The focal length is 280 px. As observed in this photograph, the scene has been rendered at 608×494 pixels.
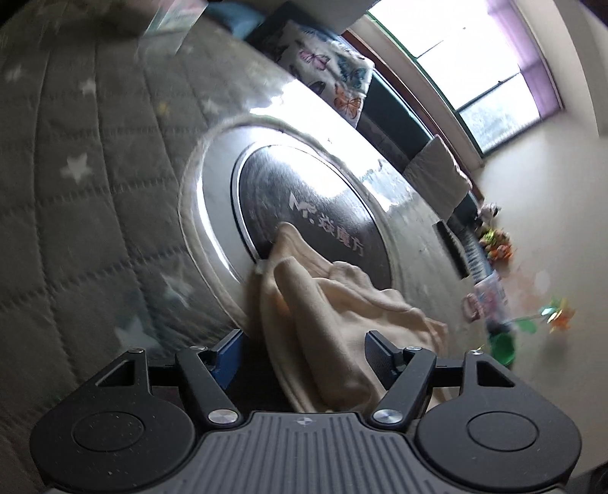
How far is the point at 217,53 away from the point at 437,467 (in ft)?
1.52

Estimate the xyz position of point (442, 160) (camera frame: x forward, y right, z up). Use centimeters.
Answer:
(178.3, 99.3, 77.4)

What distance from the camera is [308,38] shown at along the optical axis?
3.661 ft

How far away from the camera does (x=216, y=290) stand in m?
0.17

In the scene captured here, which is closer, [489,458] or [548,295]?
[489,458]

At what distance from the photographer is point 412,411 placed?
63 millimetres

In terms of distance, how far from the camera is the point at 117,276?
13.1cm

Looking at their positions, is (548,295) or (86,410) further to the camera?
(548,295)

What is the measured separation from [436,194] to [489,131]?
1457 millimetres

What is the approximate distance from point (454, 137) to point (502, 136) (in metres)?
0.70

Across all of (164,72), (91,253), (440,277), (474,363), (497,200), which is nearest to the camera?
(474,363)

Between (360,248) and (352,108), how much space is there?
1.37m

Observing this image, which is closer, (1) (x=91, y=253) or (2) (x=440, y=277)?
(1) (x=91, y=253)

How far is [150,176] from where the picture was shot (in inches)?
6.71

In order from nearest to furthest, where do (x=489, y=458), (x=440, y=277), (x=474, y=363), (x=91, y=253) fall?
1. (x=489, y=458)
2. (x=474, y=363)
3. (x=91, y=253)
4. (x=440, y=277)

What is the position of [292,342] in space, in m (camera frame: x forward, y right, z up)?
(0.169, -0.009, -0.046)

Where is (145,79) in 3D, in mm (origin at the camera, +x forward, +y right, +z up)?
(197, -157, 183)

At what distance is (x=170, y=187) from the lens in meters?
0.18

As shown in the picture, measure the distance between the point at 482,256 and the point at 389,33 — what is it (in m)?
2.08

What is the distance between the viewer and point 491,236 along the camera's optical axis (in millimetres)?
2084

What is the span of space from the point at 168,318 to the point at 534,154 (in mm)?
3310

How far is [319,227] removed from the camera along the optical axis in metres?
0.29

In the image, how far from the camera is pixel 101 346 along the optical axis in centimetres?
11.0
